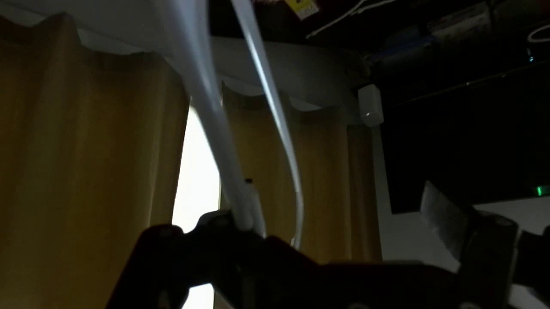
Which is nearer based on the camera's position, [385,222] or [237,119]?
[237,119]

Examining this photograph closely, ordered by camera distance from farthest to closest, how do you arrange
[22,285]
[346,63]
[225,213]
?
[346,63] > [22,285] > [225,213]

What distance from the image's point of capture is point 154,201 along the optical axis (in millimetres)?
1085

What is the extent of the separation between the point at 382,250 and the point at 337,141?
2.083ft

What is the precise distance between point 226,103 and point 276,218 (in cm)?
55.6

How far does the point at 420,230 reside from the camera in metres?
1.614

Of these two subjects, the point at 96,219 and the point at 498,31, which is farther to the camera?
the point at 498,31

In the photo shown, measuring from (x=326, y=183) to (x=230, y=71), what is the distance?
72.5 cm

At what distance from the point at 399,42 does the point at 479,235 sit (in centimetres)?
178.6

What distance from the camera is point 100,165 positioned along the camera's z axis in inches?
41.79

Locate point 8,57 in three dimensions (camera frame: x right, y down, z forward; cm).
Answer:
(-85.1, -31.2, 99.8)

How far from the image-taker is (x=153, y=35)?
1437 millimetres

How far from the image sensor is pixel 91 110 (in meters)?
1.098

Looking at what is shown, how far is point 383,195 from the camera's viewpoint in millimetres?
1710

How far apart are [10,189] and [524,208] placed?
1909mm

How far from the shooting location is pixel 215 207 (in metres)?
1.251

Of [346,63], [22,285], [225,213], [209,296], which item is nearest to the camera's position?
[225,213]

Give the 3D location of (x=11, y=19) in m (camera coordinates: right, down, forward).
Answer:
(-0.914, -0.468, 1.086)

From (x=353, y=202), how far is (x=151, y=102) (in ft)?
3.409

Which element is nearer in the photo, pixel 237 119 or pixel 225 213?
pixel 225 213

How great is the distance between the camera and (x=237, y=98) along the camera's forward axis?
57.75 inches

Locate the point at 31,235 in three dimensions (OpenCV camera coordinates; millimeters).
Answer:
(-683, 223, 876)

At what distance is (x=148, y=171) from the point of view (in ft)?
3.562
